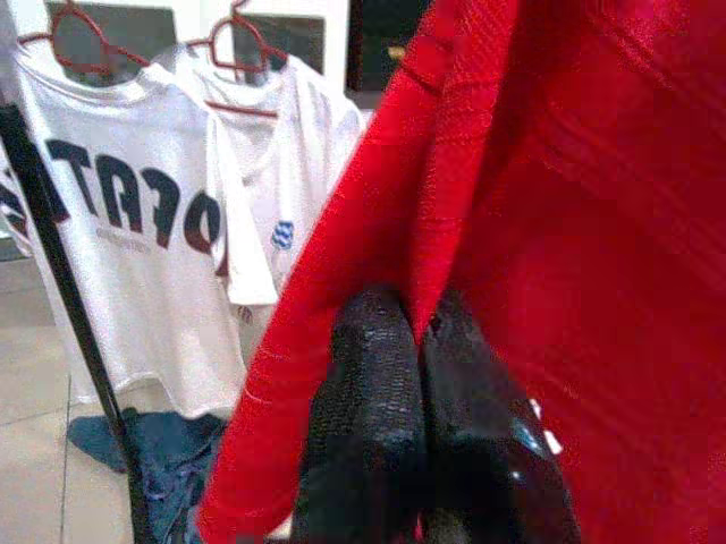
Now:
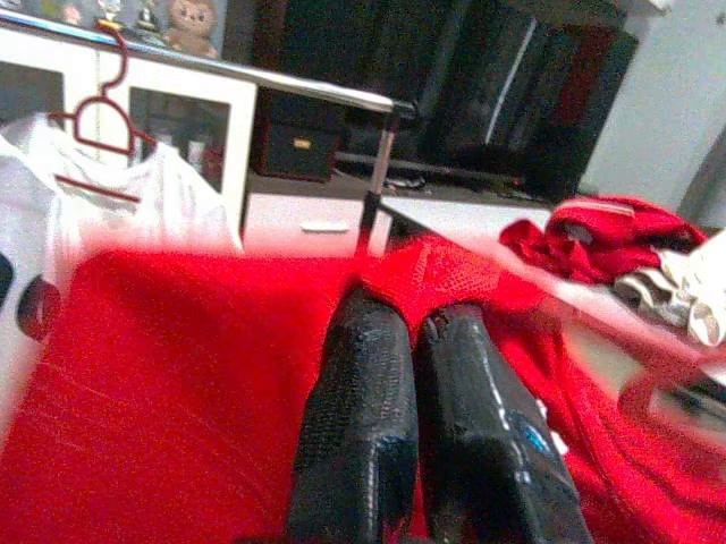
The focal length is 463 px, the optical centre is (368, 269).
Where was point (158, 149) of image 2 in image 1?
[289, 62]
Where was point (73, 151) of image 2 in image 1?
[212, 75]
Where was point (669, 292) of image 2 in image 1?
out of view
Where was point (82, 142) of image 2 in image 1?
[219, 65]
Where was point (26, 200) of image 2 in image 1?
[186, 123]
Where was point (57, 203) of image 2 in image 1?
[212, 124]
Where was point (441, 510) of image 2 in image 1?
on the gripper
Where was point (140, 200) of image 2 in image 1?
[277, 115]
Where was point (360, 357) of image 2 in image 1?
on the gripper
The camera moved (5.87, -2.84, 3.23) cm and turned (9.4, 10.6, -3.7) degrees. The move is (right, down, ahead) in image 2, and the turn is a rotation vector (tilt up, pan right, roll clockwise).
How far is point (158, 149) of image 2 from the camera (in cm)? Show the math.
Same point in image 1: (289, 62)
Lens distortion: small
With the camera's turn undone = (289, 62) rotated by (-9.4, -10.6, 3.7) degrees = (216, 133)
Shift in x = 216 - 158 = 58 px
Pixels from centre = 216 - 368 = -152 px
Depth = (focal length * move right - pixels from centre * move ahead) / shift = (463 * 5.87 - (-152) * 3.23) / 58 = (2717.81 - (-490.96)) / 58 = 3208.77 / 58 = 55.3 cm
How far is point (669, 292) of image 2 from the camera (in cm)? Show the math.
Same point in image 1: out of view, so can't triangulate
Depth by eye ~ 66.8 cm
